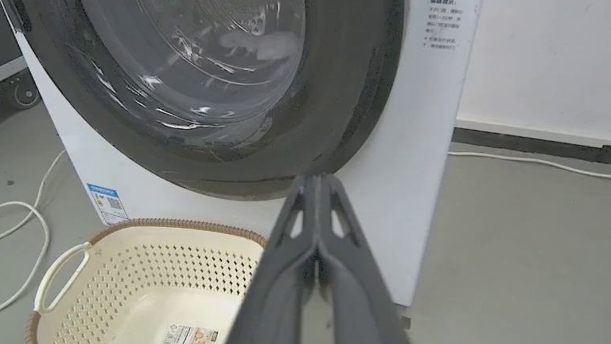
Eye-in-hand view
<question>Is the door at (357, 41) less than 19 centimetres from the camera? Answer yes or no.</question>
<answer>No.</answer>
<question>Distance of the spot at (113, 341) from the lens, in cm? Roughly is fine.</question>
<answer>62 centimetres.</answer>
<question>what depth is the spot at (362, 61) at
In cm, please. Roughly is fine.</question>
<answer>34 centimetres.</answer>
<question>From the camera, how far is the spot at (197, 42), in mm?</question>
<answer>494 millimetres.</answer>
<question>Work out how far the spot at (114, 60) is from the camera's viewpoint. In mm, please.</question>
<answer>517 millimetres.</answer>
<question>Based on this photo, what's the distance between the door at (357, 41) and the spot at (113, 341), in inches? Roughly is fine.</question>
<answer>23 inches.</answer>
